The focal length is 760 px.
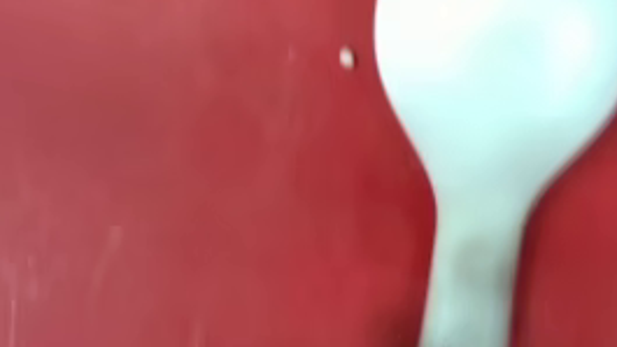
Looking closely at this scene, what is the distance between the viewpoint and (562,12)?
0.300ft

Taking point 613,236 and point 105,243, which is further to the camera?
point 105,243

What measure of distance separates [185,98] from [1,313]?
0.053 metres

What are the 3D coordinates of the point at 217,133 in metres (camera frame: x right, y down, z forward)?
(-0.013, -0.006, 0.120)

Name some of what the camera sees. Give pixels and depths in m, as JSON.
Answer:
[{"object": "smooth white spoon", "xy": [508, 10], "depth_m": 0.093}]

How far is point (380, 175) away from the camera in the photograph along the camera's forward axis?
0.115 m

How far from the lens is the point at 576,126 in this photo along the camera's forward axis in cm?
9.7

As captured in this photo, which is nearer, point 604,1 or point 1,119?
point 604,1

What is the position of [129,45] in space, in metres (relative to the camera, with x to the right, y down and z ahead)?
(-0.027, -0.020, 0.119)

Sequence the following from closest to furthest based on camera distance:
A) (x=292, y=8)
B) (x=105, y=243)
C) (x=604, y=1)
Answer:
(x=604, y=1)
(x=292, y=8)
(x=105, y=243)

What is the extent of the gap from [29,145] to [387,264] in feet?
0.199

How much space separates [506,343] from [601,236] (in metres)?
0.022

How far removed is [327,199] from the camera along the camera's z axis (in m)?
0.119

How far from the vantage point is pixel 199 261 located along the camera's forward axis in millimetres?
128

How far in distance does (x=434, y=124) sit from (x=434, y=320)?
0.032 m

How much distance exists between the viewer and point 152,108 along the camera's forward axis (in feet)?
0.399

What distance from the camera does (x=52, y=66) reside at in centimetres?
12.4

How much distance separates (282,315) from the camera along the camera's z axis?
0.127m
